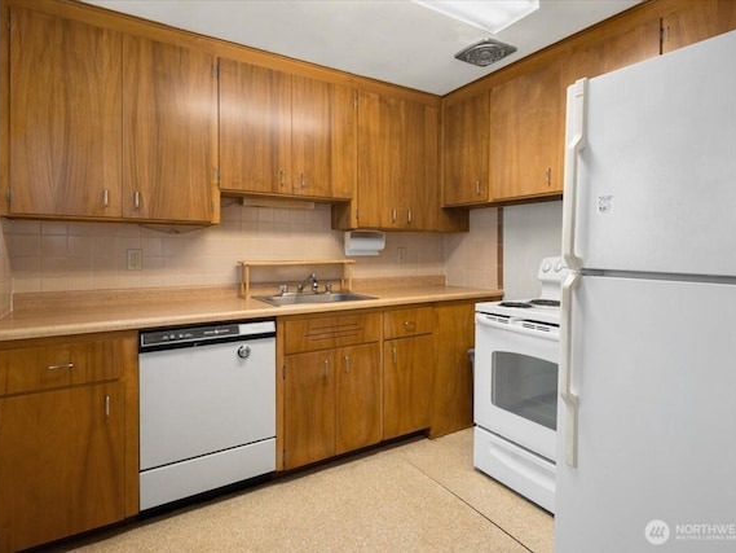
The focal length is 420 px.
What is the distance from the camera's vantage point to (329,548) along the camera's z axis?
1739 mm

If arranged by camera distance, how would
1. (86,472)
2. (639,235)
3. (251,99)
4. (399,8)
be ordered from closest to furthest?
1. (639,235)
2. (86,472)
3. (399,8)
4. (251,99)

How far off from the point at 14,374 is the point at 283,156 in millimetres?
1688

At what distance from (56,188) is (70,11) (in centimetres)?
83

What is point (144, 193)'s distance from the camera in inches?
82.7

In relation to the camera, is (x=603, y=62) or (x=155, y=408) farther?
(x=603, y=62)

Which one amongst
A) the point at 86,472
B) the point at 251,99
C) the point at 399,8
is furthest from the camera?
the point at 251,99

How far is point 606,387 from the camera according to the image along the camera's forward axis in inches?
52.4

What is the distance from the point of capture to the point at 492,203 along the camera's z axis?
2975 mm

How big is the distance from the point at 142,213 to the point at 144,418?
3.30 feet

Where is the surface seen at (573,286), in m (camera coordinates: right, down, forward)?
(0.67, 0.03, 1.39)

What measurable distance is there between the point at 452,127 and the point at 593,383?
7.57 feet

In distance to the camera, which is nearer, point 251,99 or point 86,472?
point 86,472

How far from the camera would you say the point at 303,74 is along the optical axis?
101 inches

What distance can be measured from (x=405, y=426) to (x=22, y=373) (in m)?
1.98

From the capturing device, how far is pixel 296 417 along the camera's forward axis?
223 cm

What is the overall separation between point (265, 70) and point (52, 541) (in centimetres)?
251

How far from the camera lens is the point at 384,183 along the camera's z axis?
2.94 m

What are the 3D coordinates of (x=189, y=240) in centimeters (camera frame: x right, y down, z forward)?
(-108, -22, 249)

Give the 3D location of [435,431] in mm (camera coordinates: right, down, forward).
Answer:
(440, 1019, 2759)

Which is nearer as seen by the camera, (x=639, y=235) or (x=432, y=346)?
(x=639, y=235)

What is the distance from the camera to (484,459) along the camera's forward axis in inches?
91.2

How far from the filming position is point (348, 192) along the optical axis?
279 centimetres
